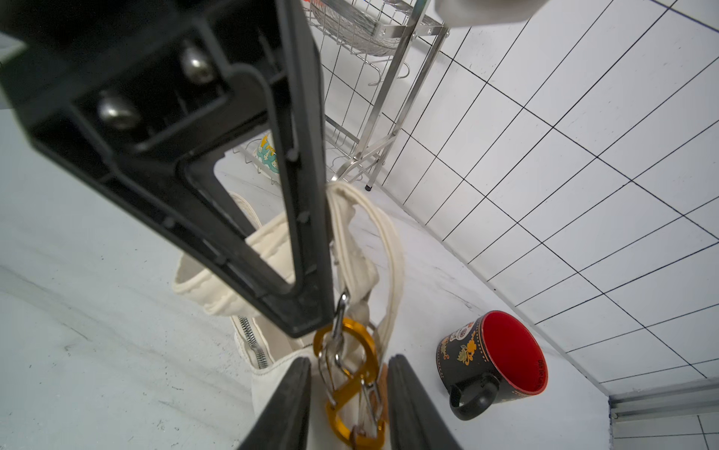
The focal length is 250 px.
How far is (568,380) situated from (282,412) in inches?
25.88

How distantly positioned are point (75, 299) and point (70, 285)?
0.021 metres

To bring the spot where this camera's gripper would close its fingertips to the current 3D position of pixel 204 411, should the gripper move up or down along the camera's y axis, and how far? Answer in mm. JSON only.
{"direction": "down", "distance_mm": 148}

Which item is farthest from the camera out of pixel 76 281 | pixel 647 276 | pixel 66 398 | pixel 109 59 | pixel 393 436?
pixel 647 276

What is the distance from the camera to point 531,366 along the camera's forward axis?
0.358m

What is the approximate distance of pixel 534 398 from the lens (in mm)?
441

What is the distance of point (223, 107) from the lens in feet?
0.200

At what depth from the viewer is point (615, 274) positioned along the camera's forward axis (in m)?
0.430

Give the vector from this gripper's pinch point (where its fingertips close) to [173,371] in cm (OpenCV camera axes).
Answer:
(-21.0, 11.1, 20.4)

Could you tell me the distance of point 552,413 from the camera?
435 mm

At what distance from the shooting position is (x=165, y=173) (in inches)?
2.79

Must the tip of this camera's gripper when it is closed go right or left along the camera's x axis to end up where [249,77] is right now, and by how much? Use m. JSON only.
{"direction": "left", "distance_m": 0.023}

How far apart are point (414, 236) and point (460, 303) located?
0.162 metres

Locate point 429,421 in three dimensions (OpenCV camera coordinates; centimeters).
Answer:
(2.0, 4.6, 6.3)

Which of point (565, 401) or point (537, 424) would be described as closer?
point (537, 424)

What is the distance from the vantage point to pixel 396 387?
0.078m

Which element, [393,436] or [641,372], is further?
[641,372]

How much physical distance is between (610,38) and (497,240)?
0.337m

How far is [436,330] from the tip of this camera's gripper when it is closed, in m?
0.411

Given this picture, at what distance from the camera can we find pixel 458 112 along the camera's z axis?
1.649 ft

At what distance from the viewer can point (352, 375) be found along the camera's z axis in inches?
3.64

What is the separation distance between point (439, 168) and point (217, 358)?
0.529m

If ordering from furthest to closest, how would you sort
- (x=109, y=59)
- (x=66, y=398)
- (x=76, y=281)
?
1. (x=76, y=281)
2. (x=66, y=398)
3. (x=109, y=59)

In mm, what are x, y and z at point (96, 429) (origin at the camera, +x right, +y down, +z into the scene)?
(-254, 192, 252)

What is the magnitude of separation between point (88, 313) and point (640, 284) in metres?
0.804

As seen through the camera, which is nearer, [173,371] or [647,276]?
[173,371]

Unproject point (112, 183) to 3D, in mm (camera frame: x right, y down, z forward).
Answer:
(-57, -9, 60)
